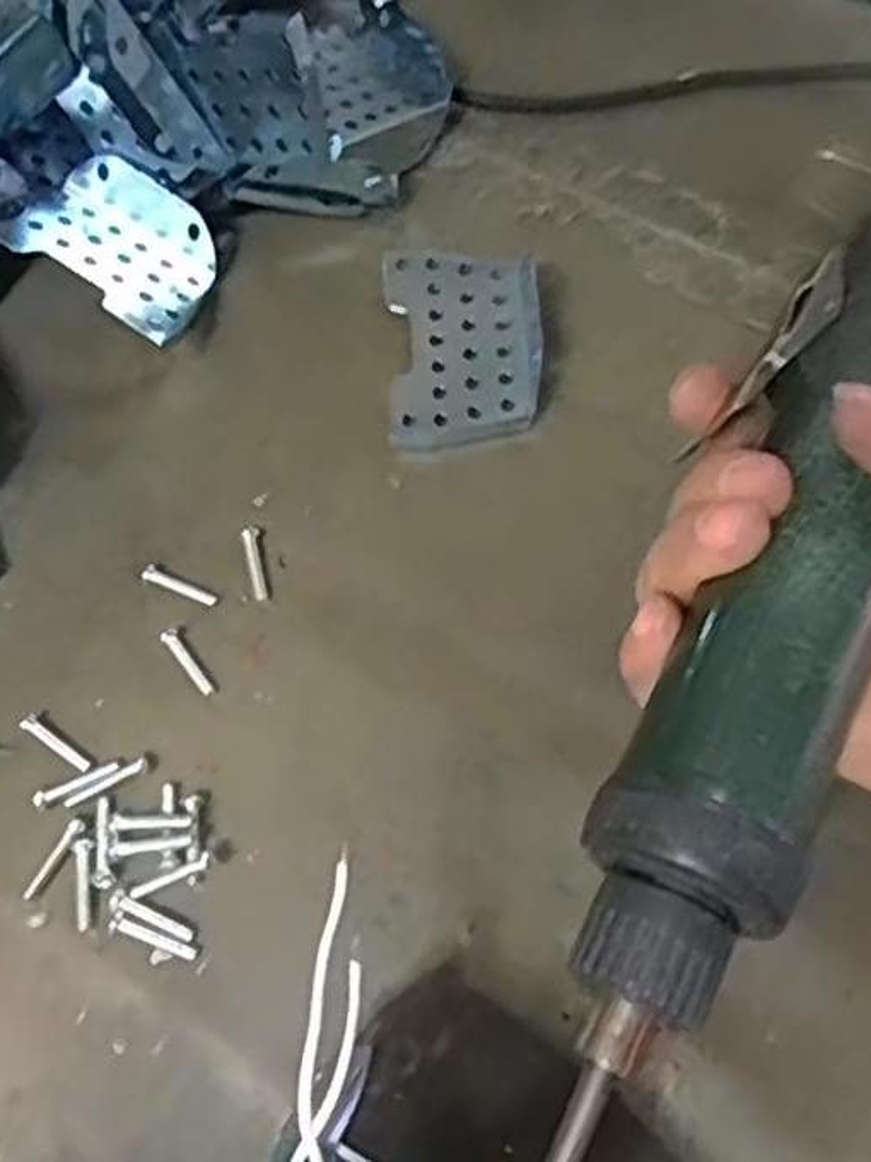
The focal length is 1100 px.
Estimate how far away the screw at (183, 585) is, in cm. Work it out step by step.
Endpoints: (142, 570), (216, 604)
Real span: about 2.3 cm
Span in the image = sqrt((216 - 142)^2 + (604 - 570)^2) = 81 px
Depth = focal length * real span / span in the image = 1100 * 2.3 / 81 = 31.2 cm
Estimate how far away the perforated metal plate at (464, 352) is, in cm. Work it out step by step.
Endpoints: (428, 250), (428, 454)
Real span: about 6.5 cm
Span in the image = 454 - 250 = 204 px
Depth = focal length * real span / span in the image = 1100 * 6.5 / 204 = 35.0 cm
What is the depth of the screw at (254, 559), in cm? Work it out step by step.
Endpoints: (251, 525), (261, 602)
Real span: about 2.2 cm
Span in the image = sqrt((261 - 251)^2 + (602 - 525)^2) = 78 px
Depth = focal length * real span / span in the image = 1100 * 2.2 / 78 = 31.0 cm
